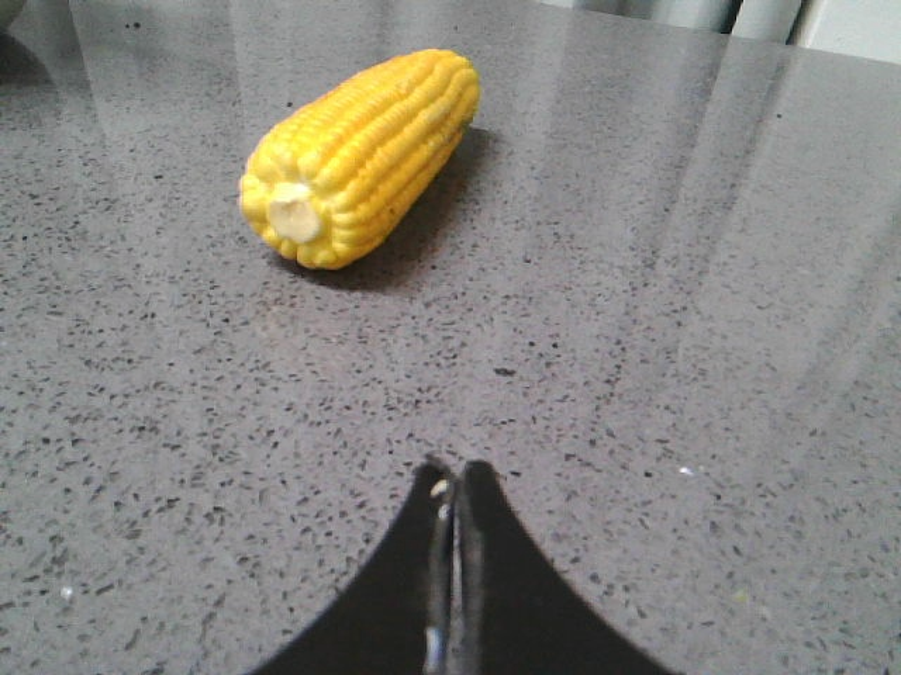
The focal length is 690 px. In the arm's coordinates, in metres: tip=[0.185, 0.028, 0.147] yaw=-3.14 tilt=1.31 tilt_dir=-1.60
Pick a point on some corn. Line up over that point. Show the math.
Corn: pixel (335, 175)
Where the gripper would land: (442, 633)
Offset right in the picture: about -0.035 m
Offset up in the picture: about 0.117 m
Picture right, in the arm's axes = (cos(yaw), sin(yaw)) = (cos(-3.14), sin(-3.14)) = (-1.000, -0.002)
Picture up, in the arm's axes = (-sin(yaw), cos(yaw)) = (0.002, -1.000)
Move = offset right * picture right + offset up * picture up = -0.035 * (-1.000, -0.002) + 0.117 * (0.002, -1.000) = (0.035, -0.117) m
New position = tip + move = (0.185, 0.028) + (0.035, -0.117) = (0.220, -0.089) m
Distance to move = sqrt(0.035^2 + (-0.117)^2) = 0.122 m
Lined up before the move (within 0.02 m)? 0.122 >= 0.02, so no
